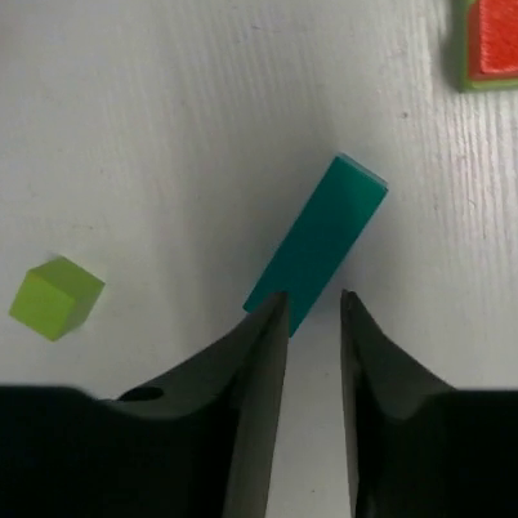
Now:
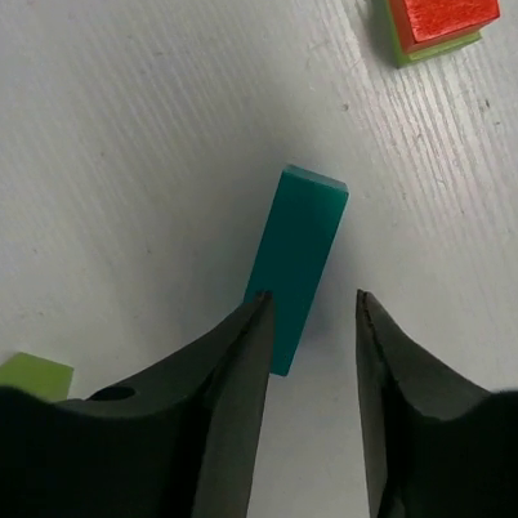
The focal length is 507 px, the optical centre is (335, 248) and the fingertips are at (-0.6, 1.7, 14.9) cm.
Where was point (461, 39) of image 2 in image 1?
out of view
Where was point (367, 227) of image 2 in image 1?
[396, 227]
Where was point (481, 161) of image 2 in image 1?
[512, 193]
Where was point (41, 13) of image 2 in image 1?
out of view
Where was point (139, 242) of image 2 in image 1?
[193, 187]
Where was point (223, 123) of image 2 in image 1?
[294, 102]
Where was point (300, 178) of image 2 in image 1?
[349, 167]
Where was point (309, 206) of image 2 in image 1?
[351, 194]
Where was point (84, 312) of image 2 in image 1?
[128, 237]
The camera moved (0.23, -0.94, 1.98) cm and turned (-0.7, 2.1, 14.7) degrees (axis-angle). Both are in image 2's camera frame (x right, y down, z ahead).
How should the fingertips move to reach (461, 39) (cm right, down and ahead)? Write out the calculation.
Same point in image 1: out of view, so can't triangulate
Depth by eye ≈ 15.9 cm
Right of the camera = (x - centre x) × depth / focal length = (461 - 335) × 15.9 / 507 = 4.0 cm
Down from the camera = (y - centre y) × depth / focal length = (39 - 248) × 15.9 / 507 = -6.6 cm
From the fingertips = (right, down, depth) - fingertips = (4.0, -6.6, 15.9) - (-0.6, 1.7, 14.9) = (4.6, -8.3, 1.0) cm
Between the fingers? no
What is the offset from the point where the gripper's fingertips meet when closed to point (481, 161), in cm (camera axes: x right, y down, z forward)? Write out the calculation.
Same point in image 1: (512, 193)
Lens distortion: small, but the parallax is too slight for a reliable depth
Depth by eye ≈ 19.7 cm
Right of the camera = (x - centre x) × depth / focal length = (481 - 335) × 19.7 / 507 = 5.7 cm
Down from the camera = (y - centre y) × depth / focal length = (161 - 248) × 19.7 / 507 = -3.4 cm
From the fingertips = (right, down, depth) - fingertips = (5.7, -3.4, 19.7) - (-0.6, 1.7, 14.9) = (6.3, -5.1, 4.8) cm
Between the fingers? no
